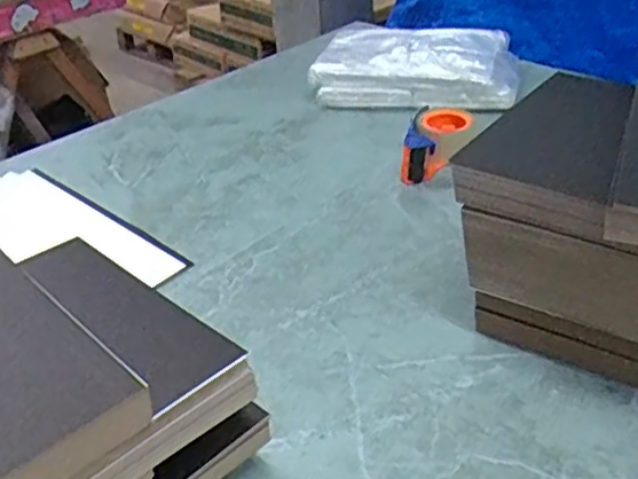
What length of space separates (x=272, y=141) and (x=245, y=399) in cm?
67.3

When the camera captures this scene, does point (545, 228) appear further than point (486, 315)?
No

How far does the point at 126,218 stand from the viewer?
989mm

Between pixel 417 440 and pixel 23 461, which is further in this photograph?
pixel 417 440

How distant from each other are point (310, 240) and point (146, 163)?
37.1cm

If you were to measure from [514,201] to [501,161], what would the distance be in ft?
1.320

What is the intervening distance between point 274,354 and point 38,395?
0.308 metres

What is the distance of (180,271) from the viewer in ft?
2.840

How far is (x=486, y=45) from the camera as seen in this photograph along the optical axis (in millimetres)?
1264

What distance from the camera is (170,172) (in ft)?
3.622

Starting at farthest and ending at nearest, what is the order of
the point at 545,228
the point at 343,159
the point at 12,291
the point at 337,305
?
the point at 343,159, the point at 337,305, the point at 545,228, the point at 12,291

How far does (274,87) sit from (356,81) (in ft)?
0.568

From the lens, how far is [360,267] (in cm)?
84.5

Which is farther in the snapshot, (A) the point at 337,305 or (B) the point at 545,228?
(A) the point at 337,305

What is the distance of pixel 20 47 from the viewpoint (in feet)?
7.401

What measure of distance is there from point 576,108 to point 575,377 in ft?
1.065

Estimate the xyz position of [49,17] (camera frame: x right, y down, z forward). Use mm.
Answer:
(-847, -698, 2250)

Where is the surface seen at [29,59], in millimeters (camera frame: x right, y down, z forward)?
(-943, -588, 2329)

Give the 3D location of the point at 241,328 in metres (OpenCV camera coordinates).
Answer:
(-0.085, 0.097, 0.774)

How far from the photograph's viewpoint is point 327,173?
1.042 meters

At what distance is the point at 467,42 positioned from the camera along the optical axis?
1273 mm

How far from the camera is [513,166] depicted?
99.8 centimetres

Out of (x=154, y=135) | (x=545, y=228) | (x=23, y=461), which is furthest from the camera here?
(x=154, y=135)
